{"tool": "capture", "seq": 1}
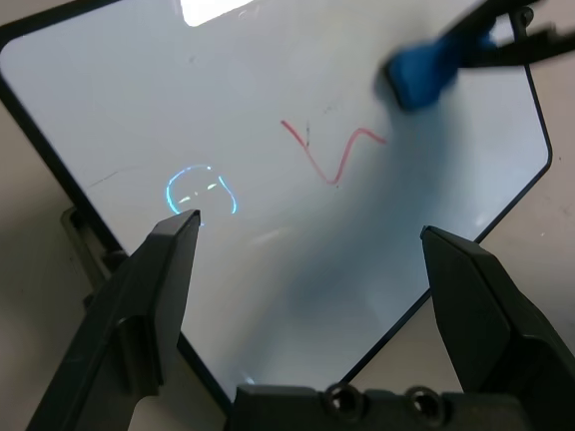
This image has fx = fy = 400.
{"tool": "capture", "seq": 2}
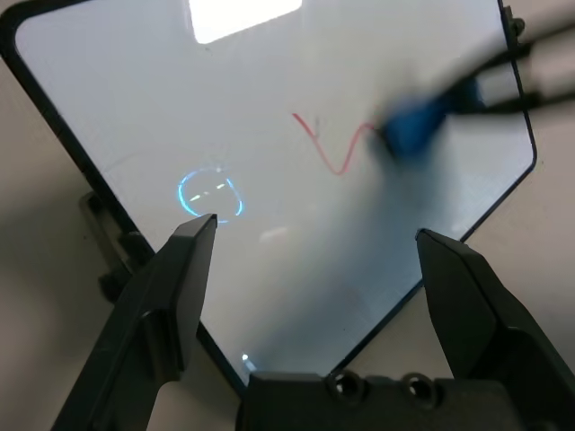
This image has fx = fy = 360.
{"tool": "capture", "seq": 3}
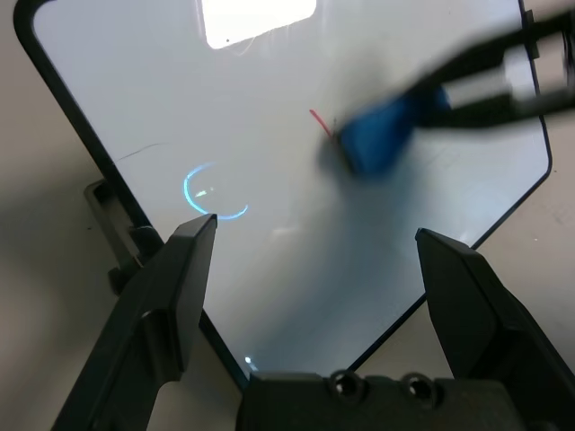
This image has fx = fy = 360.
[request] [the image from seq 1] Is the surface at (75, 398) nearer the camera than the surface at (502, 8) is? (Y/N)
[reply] Y
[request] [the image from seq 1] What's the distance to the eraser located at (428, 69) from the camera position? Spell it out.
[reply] nine inches
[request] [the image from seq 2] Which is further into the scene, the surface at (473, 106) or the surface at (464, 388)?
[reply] the surface at (473, 106)
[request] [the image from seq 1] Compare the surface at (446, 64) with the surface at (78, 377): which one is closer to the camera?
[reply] the surface at (78, 377)
